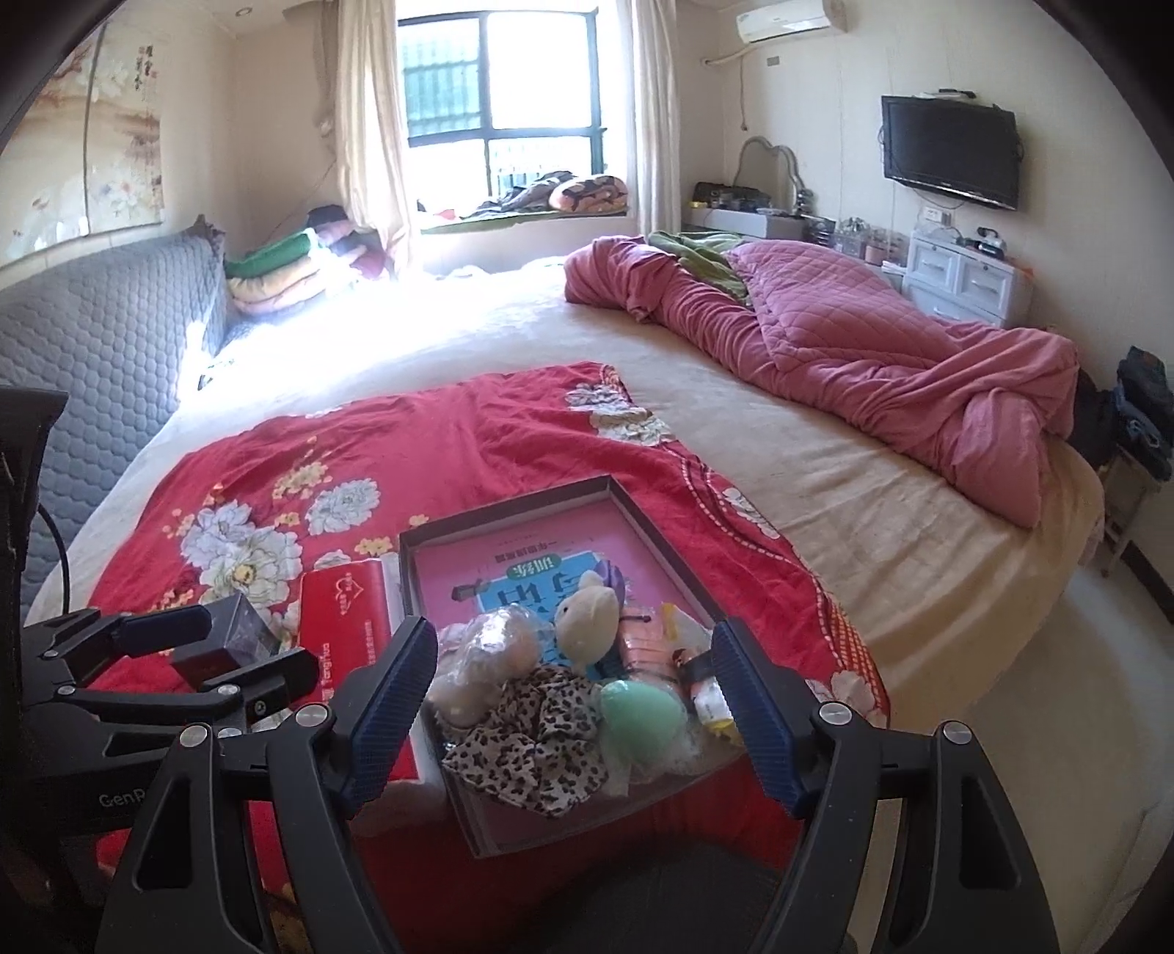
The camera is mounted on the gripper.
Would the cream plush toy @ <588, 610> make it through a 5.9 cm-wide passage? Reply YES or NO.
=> YES
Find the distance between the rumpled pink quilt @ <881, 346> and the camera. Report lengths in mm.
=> About 617 mm
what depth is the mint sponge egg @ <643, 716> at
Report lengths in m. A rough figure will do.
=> About 0.22 m
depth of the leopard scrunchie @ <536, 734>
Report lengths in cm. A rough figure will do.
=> About 23 cm
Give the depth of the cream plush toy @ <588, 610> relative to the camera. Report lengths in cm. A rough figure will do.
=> About 27 cm
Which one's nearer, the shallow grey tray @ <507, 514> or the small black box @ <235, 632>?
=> The small black box
